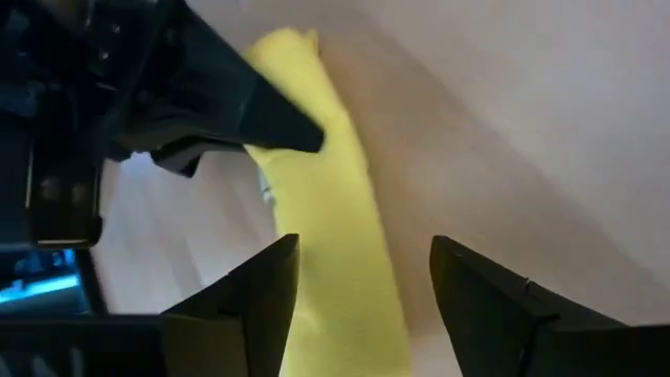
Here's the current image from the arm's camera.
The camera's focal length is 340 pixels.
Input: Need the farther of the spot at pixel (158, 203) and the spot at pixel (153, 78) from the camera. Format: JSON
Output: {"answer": "spot at pixel (158, 203)"}
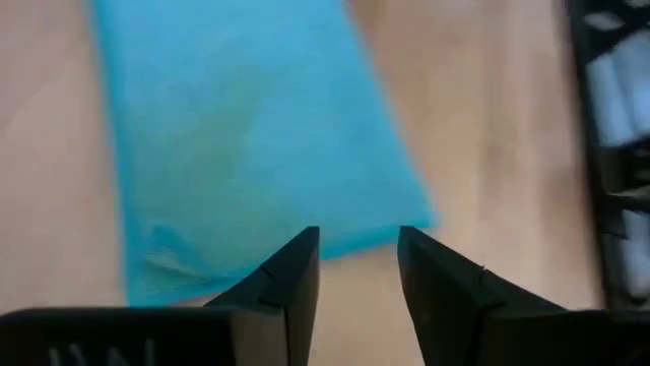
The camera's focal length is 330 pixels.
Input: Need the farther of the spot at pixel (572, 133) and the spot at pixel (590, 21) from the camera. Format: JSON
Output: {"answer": "spot at pixel (590, 21)"}
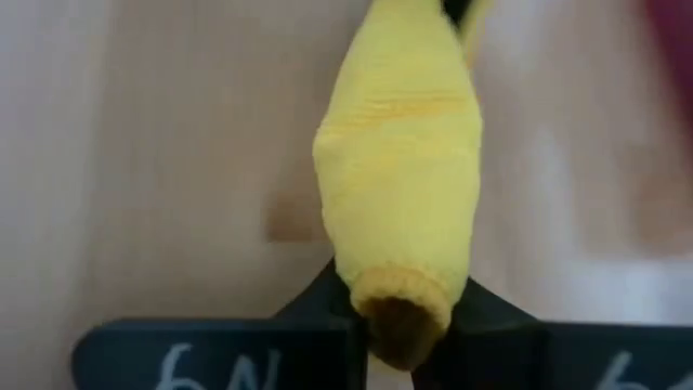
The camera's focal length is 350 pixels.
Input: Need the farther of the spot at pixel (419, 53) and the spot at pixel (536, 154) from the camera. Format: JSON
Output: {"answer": "spot at pixel (536, 154)"}
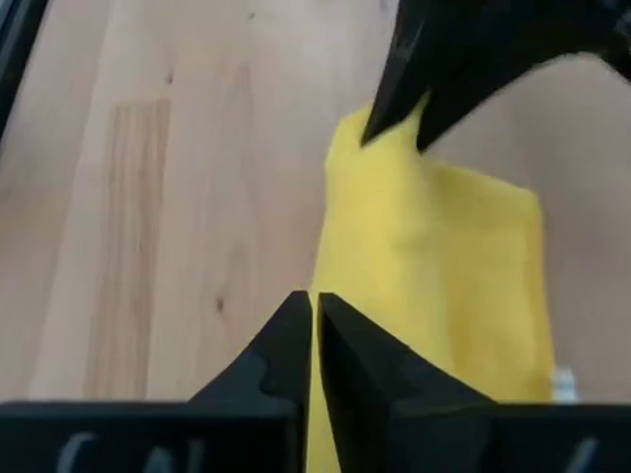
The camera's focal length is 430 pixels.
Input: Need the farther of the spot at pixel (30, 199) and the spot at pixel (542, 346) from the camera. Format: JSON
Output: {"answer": "spot at pixel (30, 199)"}
